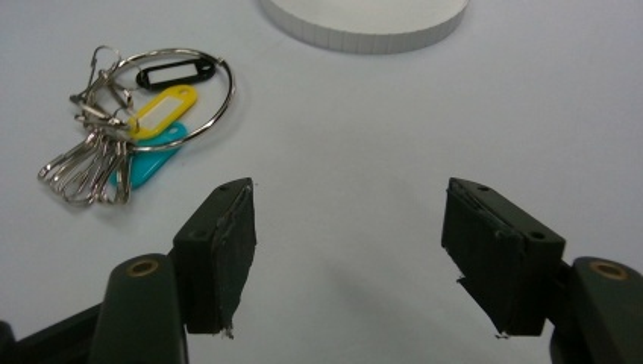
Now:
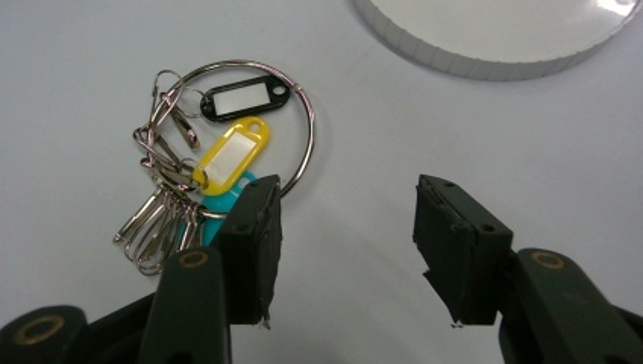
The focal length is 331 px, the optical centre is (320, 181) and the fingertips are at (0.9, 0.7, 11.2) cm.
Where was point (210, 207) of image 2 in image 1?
[139, 144]
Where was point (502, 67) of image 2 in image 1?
[380, 39]
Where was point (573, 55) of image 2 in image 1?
[431, 28]
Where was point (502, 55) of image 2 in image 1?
[376, 28]
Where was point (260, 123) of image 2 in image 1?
[189, 90]
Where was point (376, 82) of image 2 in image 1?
[287, 60]
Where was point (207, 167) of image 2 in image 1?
[139, 120]
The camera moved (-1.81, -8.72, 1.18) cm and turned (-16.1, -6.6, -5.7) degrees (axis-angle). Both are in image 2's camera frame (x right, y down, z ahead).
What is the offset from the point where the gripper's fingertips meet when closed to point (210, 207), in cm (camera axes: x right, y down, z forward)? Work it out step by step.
Same point in image 1: (139, 144)
Lens distortion: small
With the camera's turn undone = (139, 144) rotated by (16.1, 6.6, 5.7) degrees = (183, 32)
Shift in y = 32 - 207 = -175 px
Pixels from centre = 32 - 181 = -149 px
Depth = (focal length · move down - pixels from centre · move ahead) / shift = (331 · (-8.72) - (-149) · 1.18) / (-175) = (-2886.32 - (-175.82)) / (-175) = -2710.5 / (-175) = 15.5 cm
Right of the camera = (x - centre x) · depth / focal length = (210 - 320) · 15.5 / 331 = -5.2 cm
Down from the camera = (y - centre y) · depth / focal length = (207 - 181) · 15.5 / 331 = 1.2 cm
From the fingertips = (right, down, depth) - fingertips = (-5.2, 1.2, 15.5) - (0.9, 0.7, 11.2) = (-6.1, 0.5, 4.3) cm
Between the fingers? no
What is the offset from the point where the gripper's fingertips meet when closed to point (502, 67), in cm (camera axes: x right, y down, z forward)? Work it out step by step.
Same point in image 1: (380, 39)
Lens distortion: small
With the camera's turn undone = (380, 39) rotated by (16.1, 6.6, 5.7) degrees = (459, -87)
Shift in y = -87 - 67 = -154 px
Pixels from centre = -87 - 181 = -268 px
Depth = (focal length · move down - pixels from centre · move ahead) / shift = (331 · (-8.72) - (-268) · 1.18) / (-154) = (-2886.32 - (-316.24)) / (-154) = -2570.08 / (-154) = 16.7 cm
Right of the camera = (x - centre x) · depth / focal length = (502 - 320) · 16.7 / 331 = 9.2 cm
Down from the camera = (y - centre y) · depth / focal length = (67 - 181) · 16.7 / 331 = -5.8 cm
From the fingertips = (right, down, depth) - fingertips = (9.2, -5.8, 16.7) - (0.9, 0.7, 11.2) = (8.3, -6.5, 5.5) cm
Between the fingers? no
